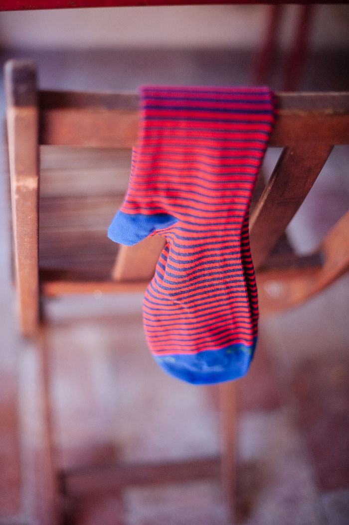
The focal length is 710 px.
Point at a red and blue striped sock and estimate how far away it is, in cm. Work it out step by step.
Pixel: (198, 225)
Edge pixels: (198, 89), (198, 382)
Size in the image = 382 - 89 = 293 px
Physical size ≈ 22.0 cm
Depth = focal length * physical size / size in the image = 710 * 22.0 / 293 = 53.3 cm
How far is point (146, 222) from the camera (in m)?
0.536
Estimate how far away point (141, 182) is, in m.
0.506
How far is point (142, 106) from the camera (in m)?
0.472
